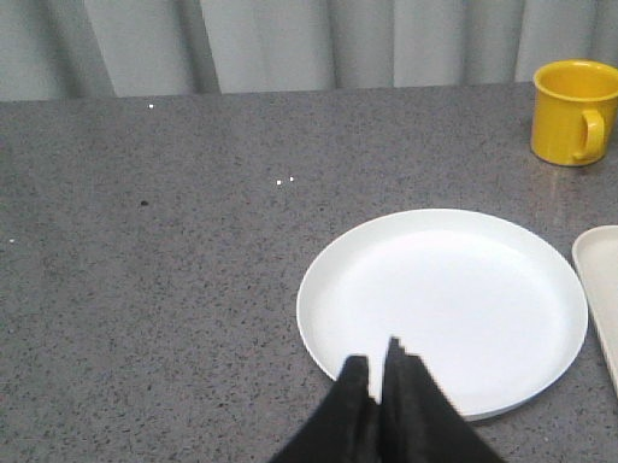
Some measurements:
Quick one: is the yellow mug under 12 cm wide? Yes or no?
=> Yes
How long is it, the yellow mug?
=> Somewhere around 9.5 cm.
